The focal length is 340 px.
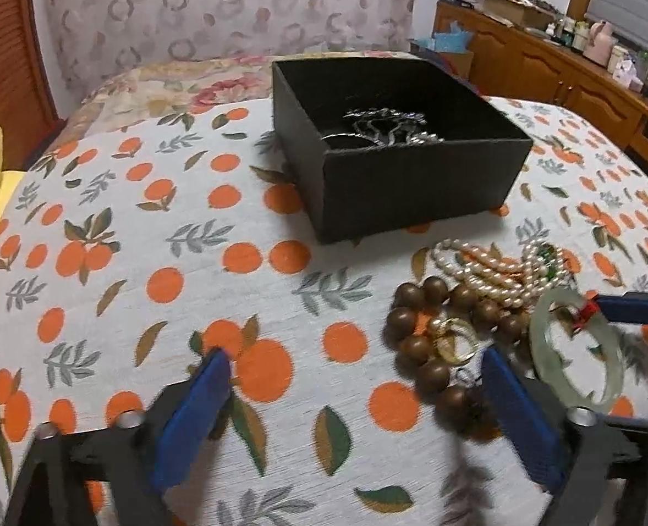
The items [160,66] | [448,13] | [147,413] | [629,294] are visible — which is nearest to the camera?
[147,413]

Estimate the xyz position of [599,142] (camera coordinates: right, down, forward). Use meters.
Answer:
(0.353, -0.158, 0.310)

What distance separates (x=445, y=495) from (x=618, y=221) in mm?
267

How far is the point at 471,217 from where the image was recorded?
7.72 inches

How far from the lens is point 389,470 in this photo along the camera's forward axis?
0.109m

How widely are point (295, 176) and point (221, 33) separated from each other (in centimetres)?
192.4

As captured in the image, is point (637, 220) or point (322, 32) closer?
point (637, 220)

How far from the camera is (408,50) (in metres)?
1.862

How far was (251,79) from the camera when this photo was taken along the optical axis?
1009mm

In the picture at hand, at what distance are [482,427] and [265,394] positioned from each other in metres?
0.090

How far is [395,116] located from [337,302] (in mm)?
163

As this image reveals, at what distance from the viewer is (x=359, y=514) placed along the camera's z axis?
9.8 centimetres

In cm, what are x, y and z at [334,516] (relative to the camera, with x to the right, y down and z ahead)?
(0.1, 9.2, 9.7)

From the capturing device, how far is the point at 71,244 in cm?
17.0

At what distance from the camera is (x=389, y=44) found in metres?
1.814

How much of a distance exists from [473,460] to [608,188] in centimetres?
30.0

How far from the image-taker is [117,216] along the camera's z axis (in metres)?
0.186

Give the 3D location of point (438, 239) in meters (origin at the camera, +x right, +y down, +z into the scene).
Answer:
(0.064, -0.013, 0.183)

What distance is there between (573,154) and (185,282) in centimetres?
37.0

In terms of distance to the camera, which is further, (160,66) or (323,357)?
(160,66)

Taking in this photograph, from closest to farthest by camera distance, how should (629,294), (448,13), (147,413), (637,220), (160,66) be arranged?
(147,413) → (629,294) → (637,220) → (160,66) → (448,13)

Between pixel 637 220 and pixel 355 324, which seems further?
pixel 637 220

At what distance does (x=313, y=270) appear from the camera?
6.55 inches
